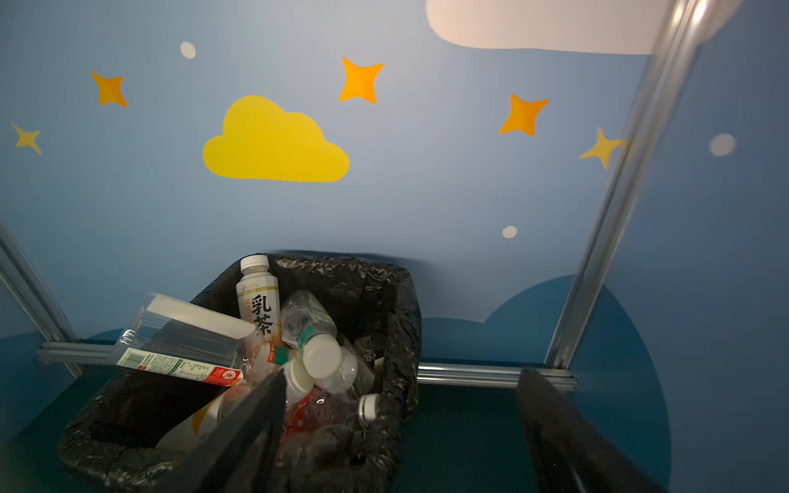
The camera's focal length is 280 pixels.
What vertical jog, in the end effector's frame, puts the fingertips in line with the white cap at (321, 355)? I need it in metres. For the arm to point straight at the white cap at (321, 355), its up/down shift in the gripper frame is 0.178 metres down.
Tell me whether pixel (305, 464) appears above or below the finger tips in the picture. In the picture, pixel (305, 464) is below the finger tips.
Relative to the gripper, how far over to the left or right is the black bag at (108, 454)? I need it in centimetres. For the black bag at (108, 454): 24.1 centimetres left.
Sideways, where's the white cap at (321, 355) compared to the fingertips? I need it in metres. Estimate: 0.083 metres left.
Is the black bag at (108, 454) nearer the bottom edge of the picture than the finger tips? Yes.
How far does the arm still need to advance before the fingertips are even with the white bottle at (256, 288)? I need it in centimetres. 27.9 centimetres from the fingertips.
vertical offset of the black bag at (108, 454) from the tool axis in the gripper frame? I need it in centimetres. The TCP, moving up or down in the gripper's frame to center on the black bag at (108, 454), needs to go 17.8 centimetres down.
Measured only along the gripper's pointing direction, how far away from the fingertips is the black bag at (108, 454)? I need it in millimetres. Still 69 millimetres.
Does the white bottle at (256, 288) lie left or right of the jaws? Pretty sure it's left.
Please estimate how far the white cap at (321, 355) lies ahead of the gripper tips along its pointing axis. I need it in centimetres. About 16.1 centimetres along the axis.
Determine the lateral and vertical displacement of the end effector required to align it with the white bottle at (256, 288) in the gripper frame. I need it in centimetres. It's 21.0 centimetres left and 18.1 centimetres down in the gripper's frame.
